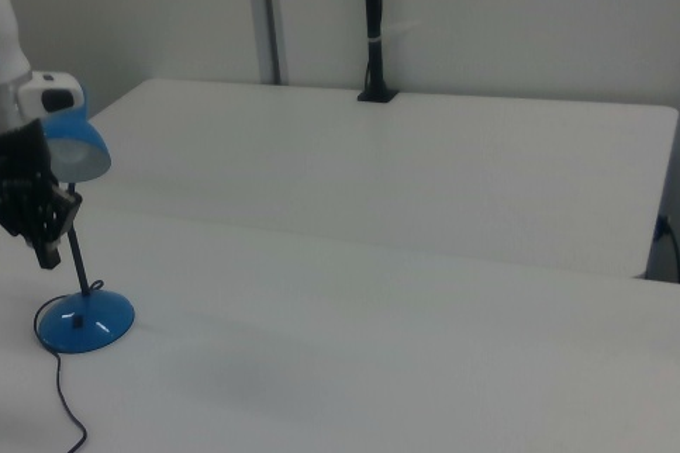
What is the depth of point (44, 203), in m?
0.93
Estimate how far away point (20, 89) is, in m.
0.86
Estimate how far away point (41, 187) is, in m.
0.92
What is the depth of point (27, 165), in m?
0.90
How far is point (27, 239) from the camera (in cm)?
97.1
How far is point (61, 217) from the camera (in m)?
0.93
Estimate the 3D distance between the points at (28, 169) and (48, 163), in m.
0.03
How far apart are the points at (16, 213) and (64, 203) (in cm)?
6.8
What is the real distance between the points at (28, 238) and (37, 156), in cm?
10.9
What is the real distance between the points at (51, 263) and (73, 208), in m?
0.09
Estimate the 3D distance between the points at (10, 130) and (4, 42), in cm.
9.0
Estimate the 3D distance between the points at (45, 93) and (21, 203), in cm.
12.9
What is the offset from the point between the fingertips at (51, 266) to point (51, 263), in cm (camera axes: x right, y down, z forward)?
0.3, -0.3, -1.3
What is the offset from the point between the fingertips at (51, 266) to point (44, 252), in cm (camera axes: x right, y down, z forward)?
-0.2, -1.6, -2.4
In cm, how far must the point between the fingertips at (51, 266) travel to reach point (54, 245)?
3.1
